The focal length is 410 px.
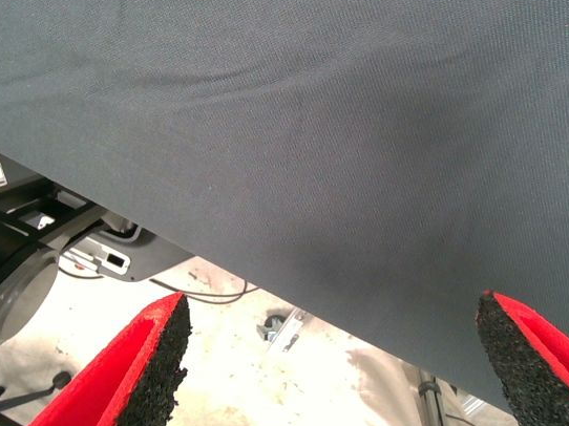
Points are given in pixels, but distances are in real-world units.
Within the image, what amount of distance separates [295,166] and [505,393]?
4.63 inches

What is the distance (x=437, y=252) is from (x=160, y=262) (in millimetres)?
943

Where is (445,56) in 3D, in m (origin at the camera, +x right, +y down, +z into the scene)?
(0.060, -0.059, 0.147)

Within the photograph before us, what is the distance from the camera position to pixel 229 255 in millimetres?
205

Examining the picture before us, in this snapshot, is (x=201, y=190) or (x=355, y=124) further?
(x=201, y=190)

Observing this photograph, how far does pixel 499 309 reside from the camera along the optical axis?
3.39 inches

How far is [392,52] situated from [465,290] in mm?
120

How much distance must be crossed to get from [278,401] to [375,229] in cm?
206.0

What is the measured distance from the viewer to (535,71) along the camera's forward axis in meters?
0.15

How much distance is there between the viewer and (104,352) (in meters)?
0.07

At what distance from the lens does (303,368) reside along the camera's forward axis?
1.88m

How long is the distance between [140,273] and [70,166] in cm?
94.2

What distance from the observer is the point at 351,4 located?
5.64 inches

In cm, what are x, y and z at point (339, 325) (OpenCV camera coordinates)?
(3.0, 6.1, 21.8)

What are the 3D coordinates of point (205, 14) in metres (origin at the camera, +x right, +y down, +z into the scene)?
(-0.030, -0.075, 0.151)

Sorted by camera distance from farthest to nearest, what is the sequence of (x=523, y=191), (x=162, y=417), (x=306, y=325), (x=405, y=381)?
1. (x=306, y=325)
2. (x=405, y=381)
3. (x=523, y=191)
4. (x=162, y=417)

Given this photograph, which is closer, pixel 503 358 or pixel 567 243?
pixel 503 358

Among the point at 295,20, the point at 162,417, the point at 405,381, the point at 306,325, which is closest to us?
the point at 162,417

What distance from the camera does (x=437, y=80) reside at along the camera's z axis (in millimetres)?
152

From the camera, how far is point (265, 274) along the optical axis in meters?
0.21

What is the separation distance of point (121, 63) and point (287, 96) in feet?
0.22

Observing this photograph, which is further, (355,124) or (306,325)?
(306,325)

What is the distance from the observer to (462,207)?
0.577ft
